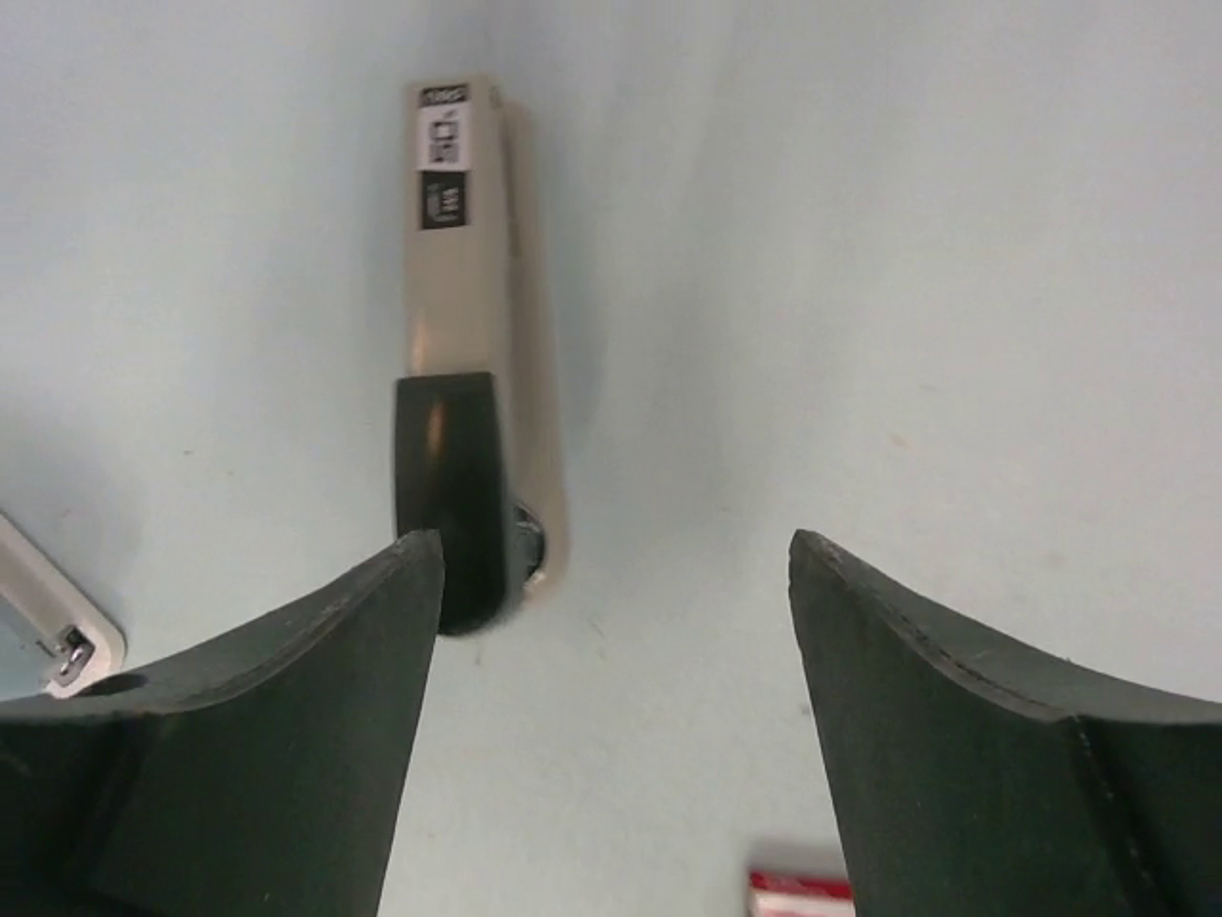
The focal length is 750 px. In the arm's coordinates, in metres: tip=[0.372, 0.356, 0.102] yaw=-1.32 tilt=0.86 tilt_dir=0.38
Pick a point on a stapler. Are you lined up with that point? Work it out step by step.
Stapler: at (468, 362)
Going straight down, the gripper lands at: (652, 512)
Error right in the image ≈ -0.036 m
Error up in the image ≈ 0.039 m
Image right, in the arm's axes = (cos(yaw), sin(yaw)) = (cos(-1.32), sin(-1.32)) = (0.248, -0.969)
Image up, in the arm's axes = (-sin(yaw), cos(yaw)) = (0.969, 0.248)
Move = error right × image right + error up × image up = -0.036 × (0.248, -0.969) + 0.039 × (0.969, 0.248) = (0.029, 0.045) m
Target = tip + move = (0.372, 0.356) + (0.029, 0.045) = (0.401, 0.401) m
Length of the move = √(0.029² + 0.045²) = 0.054 m
Lined up (within 0.02 m)? 0.054 ≥ 0.02, so no
